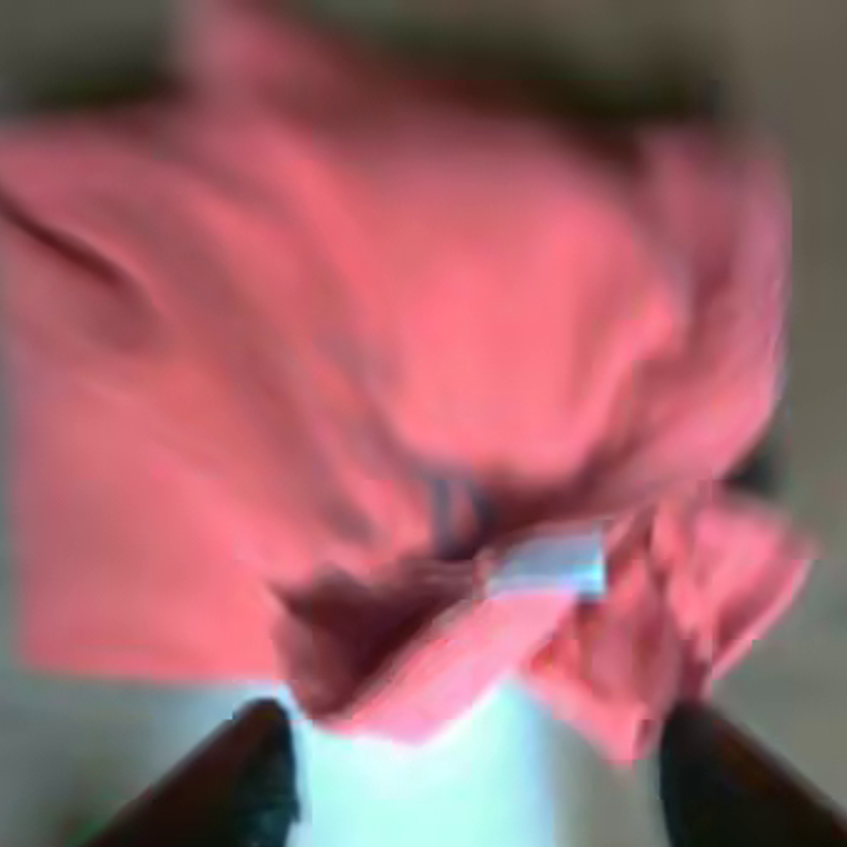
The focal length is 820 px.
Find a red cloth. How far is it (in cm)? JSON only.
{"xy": [391, 321], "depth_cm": 22.1}
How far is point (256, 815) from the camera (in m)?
0.08
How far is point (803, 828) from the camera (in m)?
0.06
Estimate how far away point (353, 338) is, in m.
0.22
